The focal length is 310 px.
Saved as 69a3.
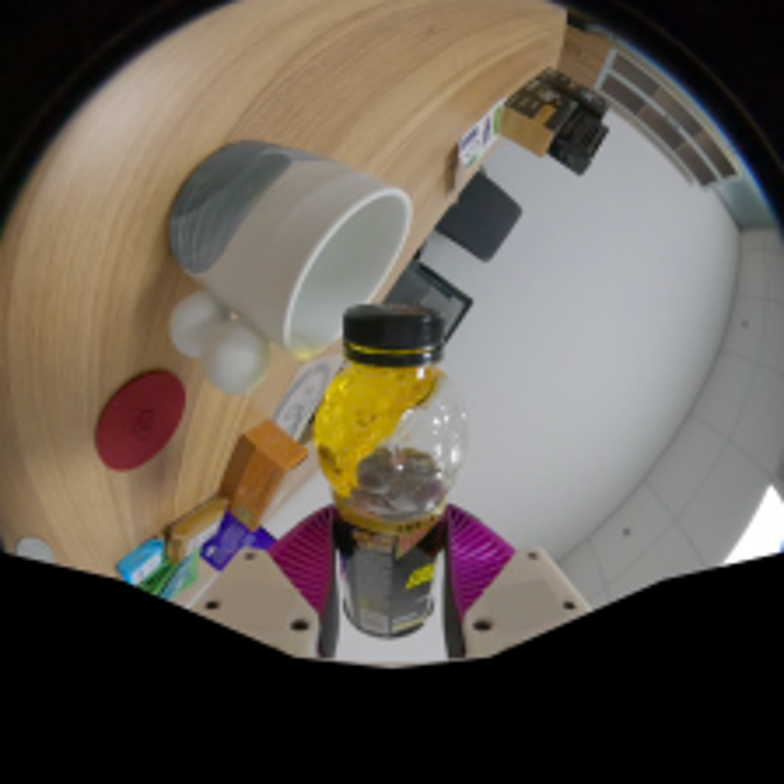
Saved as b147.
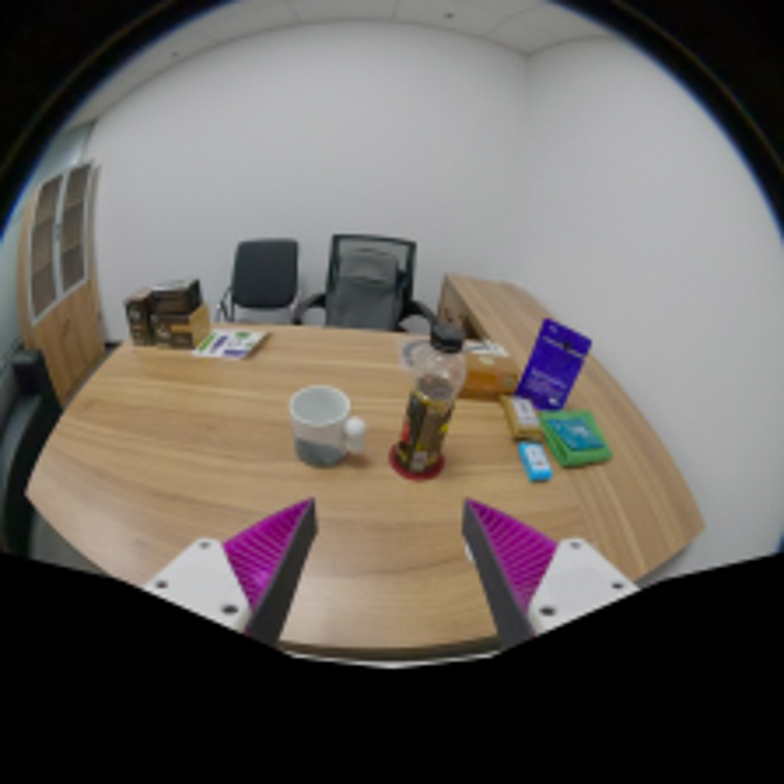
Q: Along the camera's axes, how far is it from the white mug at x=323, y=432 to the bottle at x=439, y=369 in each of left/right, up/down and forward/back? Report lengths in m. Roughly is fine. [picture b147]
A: 0.15m right, 0.08m up, 0.04m back
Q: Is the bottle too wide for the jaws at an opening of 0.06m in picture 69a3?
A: Nope
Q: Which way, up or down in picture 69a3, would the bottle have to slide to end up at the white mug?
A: Up
